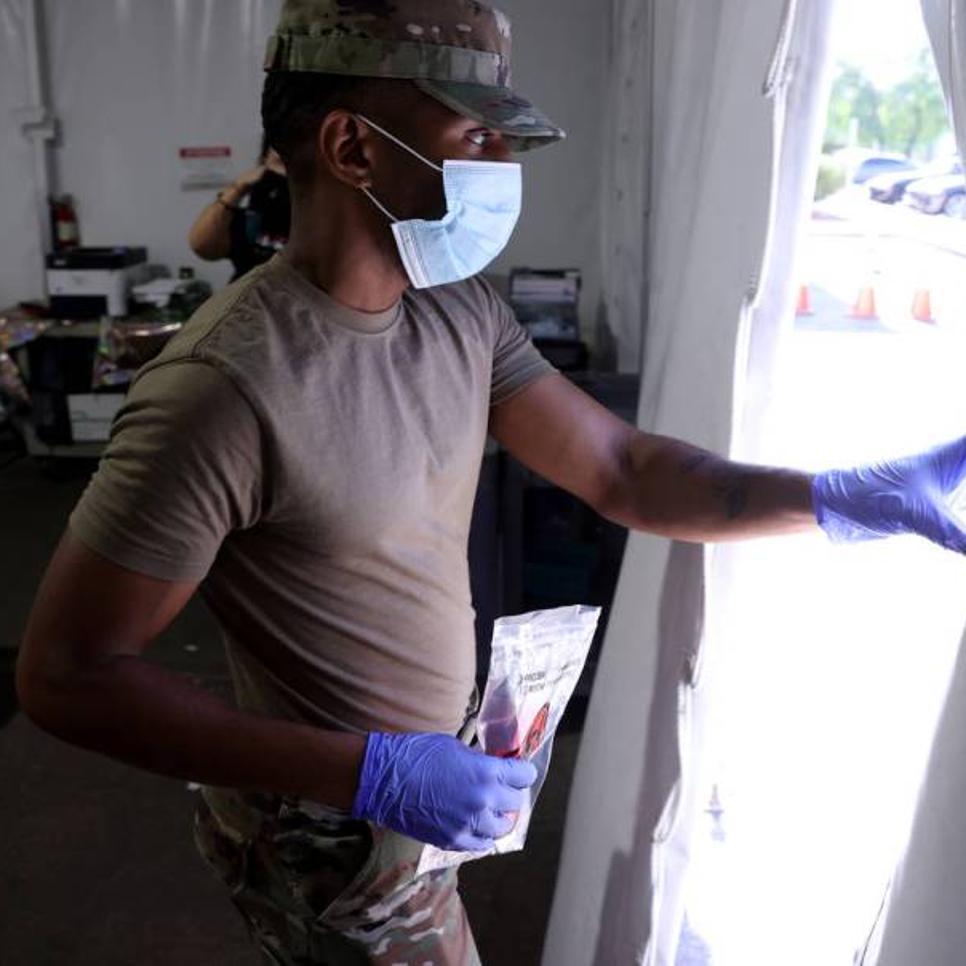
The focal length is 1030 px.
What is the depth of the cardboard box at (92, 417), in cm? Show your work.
Edges: (66, 399), (125, 398)
Physical span: about 26.2 cm
Span in the image = sqrt((125 - 66)^2 + (399 - 398)^2) = 59 px
Distance = focal length * physical span / span in the image = 1030 * 26.2 / 59 = 457.4 cm
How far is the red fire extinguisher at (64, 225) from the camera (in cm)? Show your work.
Edges: (61, 193), (67, 248)
Physical span: about 27.1 cm
Span in the image = sqrt((67 - 61)^2 + (248 - 193)^2) = 55 px
Distance = focal length * physical span / span in the image = 1030 * 27.1 / 55 = 507.5 cm
